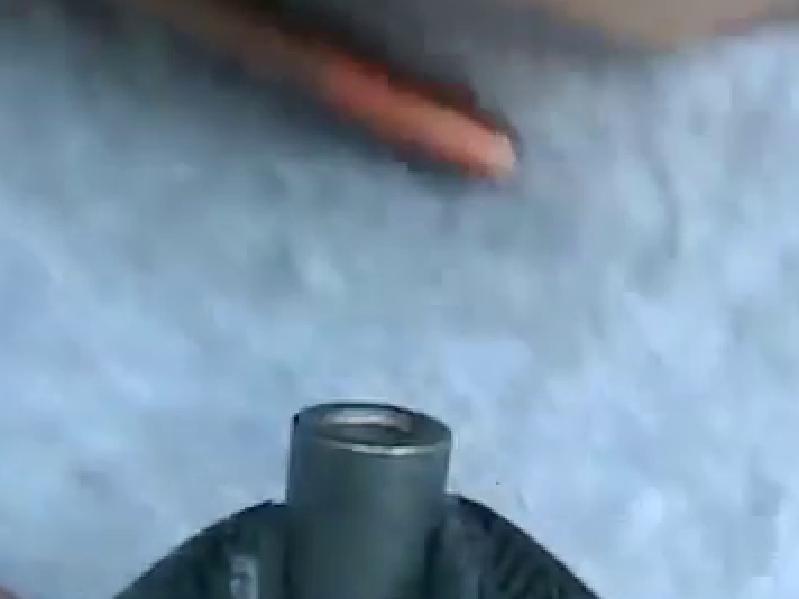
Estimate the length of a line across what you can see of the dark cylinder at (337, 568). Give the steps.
True size ≈ 1.6 cm
Edge pixels: (286, 564), (425, 577)
Size in the image = sqrt((425 - 286)^2 + (577 - 564)^2) = 140 px
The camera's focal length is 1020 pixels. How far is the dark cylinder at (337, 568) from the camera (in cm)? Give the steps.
Distance = focal length * true size / size in the image = 1020 * 1.6 / 140 = 11.7 cm
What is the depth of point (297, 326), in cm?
14.4
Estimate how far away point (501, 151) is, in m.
0.133
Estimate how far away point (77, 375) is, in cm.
14.7
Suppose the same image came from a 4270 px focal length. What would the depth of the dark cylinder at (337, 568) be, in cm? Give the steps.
Distance = focal length * true size / size in the image = 4270 * 1.6 / 140 = 48.8 cm
